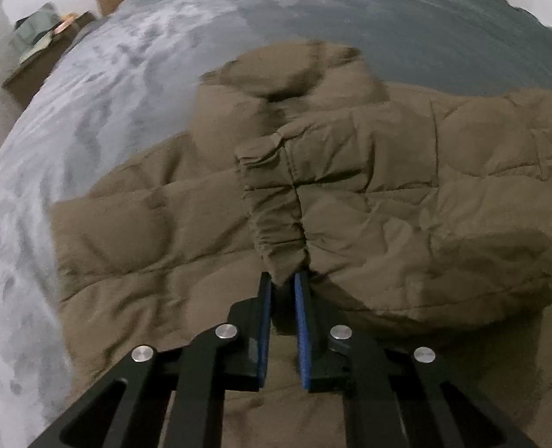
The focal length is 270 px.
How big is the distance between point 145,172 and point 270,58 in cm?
19.0

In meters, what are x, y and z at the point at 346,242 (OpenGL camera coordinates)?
(0.044, -0.011, -0.164)

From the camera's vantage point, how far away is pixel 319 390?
6.7 centimetres

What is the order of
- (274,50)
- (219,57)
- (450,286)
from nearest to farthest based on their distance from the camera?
1. (450,286)
2. (274,50)
3. (219,57)

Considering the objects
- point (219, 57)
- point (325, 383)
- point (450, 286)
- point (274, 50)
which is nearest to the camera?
point (325, 383)

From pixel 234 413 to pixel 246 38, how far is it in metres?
0.553

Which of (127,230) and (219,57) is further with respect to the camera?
(219,57)

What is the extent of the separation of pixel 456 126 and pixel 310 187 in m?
0.137

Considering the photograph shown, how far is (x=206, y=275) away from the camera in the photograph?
7.47 inches

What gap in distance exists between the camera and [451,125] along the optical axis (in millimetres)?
179

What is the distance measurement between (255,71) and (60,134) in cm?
38.2

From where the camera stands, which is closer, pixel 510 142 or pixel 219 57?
pixel 510 142

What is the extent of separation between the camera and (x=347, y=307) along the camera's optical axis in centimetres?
14.7

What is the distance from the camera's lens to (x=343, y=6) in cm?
45.5

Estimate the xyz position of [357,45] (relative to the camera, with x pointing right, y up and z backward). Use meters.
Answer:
(0.133, 0.294, -0.360)

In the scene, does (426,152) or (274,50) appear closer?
(426,152)

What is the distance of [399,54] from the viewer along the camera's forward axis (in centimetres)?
33.6

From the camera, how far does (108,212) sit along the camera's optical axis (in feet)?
0.684

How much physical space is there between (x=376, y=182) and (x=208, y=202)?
0.410 ft

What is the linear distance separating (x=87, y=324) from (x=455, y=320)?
0.896ft

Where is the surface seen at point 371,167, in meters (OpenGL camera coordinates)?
(0.068, 0.040, -0.182)

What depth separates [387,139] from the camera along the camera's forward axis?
18.1cm

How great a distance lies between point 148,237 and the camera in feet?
0.643
